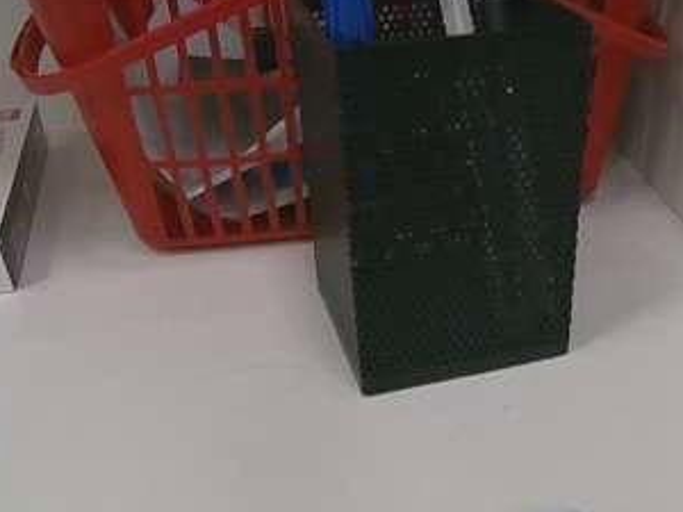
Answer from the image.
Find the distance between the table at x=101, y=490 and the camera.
Looks like 26 centimetres.
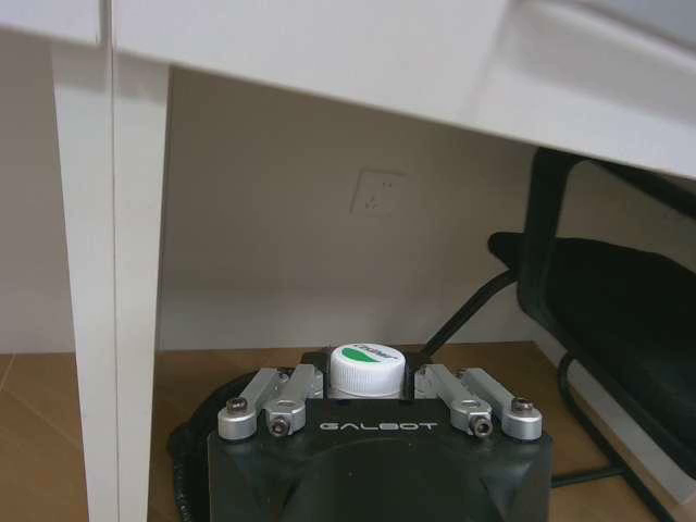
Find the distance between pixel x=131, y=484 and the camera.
Looks like 31 centimetres.
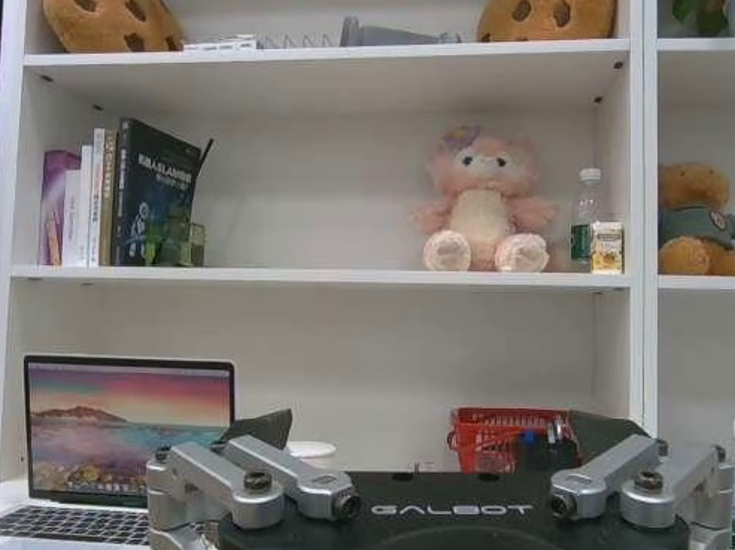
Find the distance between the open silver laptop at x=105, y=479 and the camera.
Looks like 80 centimetres.
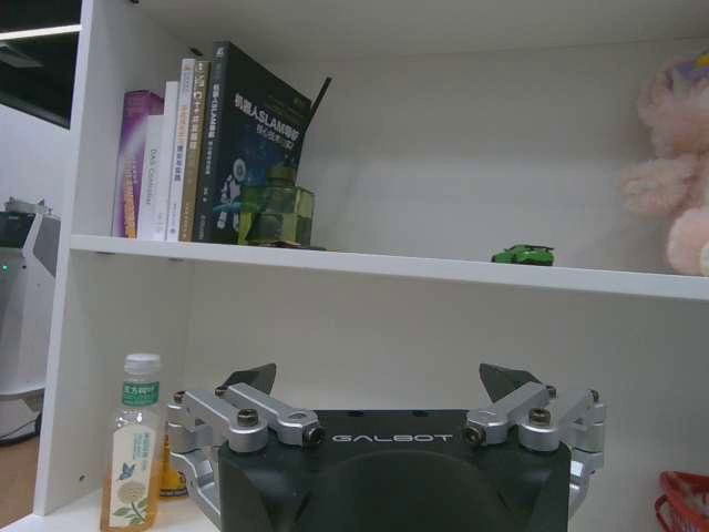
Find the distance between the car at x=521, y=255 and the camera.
Looks like 42 centimetres.
